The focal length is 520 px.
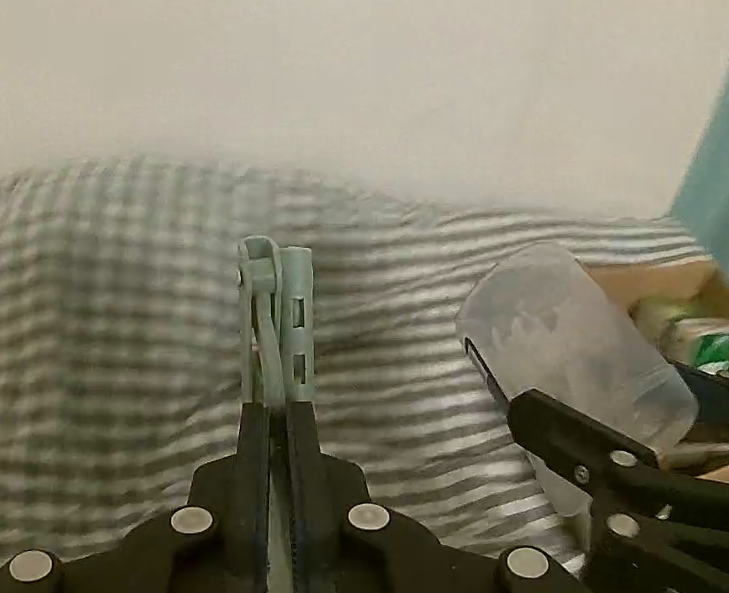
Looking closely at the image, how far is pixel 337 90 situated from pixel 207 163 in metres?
0.128

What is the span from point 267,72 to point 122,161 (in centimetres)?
13.7

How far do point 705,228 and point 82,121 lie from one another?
39.95 inches

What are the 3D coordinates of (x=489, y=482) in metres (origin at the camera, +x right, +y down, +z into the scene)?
(0.091, 0.129, 0.340)

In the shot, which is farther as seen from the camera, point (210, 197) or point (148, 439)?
point (210, 197)

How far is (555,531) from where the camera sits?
0.312 meters

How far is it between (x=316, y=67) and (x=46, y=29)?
22.0 cm

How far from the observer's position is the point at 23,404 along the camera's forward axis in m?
0.239

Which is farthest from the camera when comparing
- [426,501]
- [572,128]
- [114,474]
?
[572,128]

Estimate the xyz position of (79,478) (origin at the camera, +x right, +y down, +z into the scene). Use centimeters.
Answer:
(-15.5, 10.4, 24.3)

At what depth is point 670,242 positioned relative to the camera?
1.929 feet

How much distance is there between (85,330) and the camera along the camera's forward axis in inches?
11.35

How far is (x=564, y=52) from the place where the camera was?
443 mm

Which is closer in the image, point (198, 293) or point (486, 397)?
point (198, 293)

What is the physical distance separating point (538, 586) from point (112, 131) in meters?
0.425

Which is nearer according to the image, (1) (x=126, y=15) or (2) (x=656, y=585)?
(2) (x=656, y=585)

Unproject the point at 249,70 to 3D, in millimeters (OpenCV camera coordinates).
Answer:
(-87, -181, 378)

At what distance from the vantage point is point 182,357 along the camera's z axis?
0.329 m

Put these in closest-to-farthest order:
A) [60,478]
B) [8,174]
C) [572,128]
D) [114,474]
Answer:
[60,478] < [114,474] < [8,174] < [572,128]

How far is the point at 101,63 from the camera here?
332 millimetres

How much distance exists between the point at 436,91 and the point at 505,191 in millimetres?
151

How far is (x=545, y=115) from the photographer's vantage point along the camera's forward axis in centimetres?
48.8

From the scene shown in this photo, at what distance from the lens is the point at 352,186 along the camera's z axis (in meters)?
0.478
